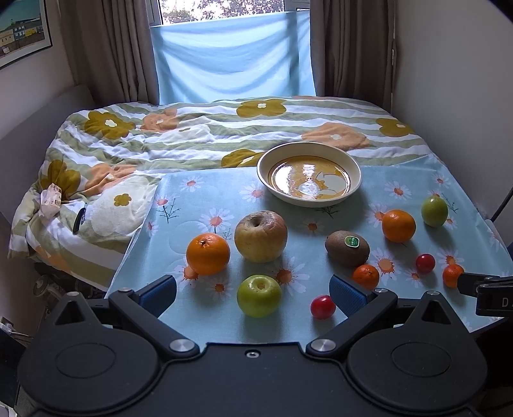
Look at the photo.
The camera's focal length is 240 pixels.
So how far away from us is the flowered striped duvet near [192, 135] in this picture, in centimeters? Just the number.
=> 105.1
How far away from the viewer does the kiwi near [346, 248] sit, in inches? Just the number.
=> 11.9
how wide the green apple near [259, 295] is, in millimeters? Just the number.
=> 51
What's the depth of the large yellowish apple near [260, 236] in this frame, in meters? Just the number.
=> 0.298
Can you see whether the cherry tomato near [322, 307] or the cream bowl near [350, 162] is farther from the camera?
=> cream bowl
